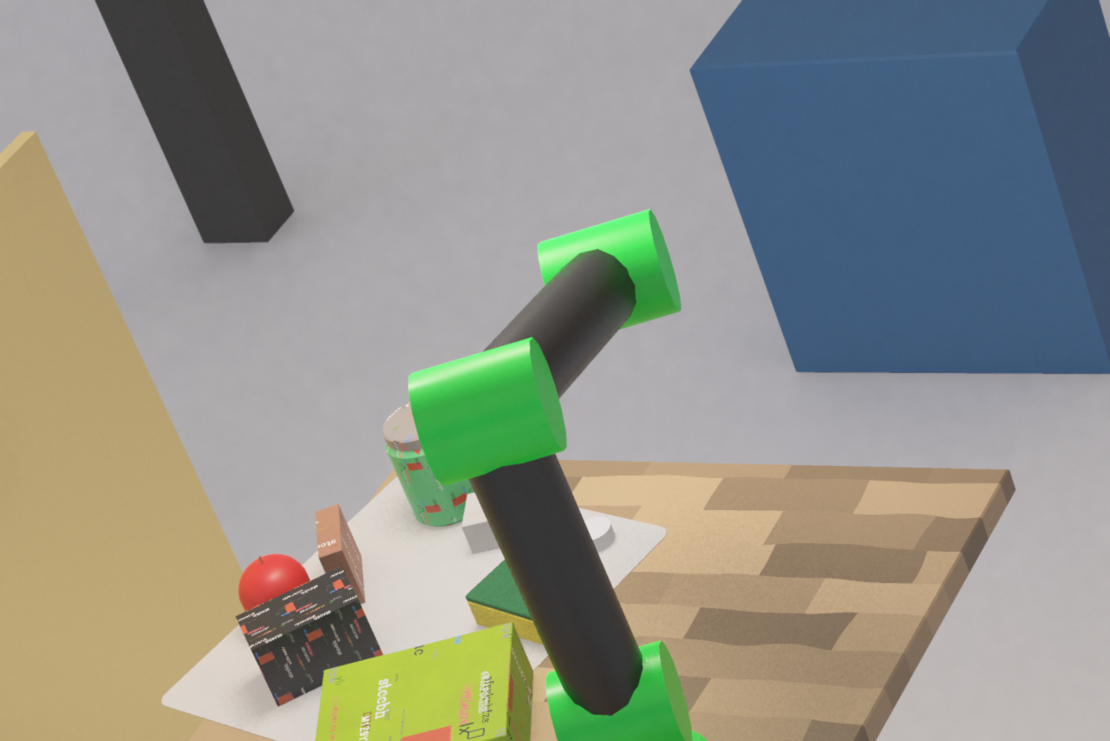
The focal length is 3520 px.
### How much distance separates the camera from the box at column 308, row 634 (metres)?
3.54 m.

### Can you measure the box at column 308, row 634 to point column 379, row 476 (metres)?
1.74 m.

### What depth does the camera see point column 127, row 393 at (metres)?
3.98 m.

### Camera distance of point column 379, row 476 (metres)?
5.28 m.

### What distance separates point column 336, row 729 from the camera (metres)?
3.39 m.

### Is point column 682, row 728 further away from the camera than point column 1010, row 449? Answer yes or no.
No.

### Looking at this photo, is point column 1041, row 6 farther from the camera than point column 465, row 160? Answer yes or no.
No.

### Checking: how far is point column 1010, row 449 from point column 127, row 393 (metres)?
1.38 m.

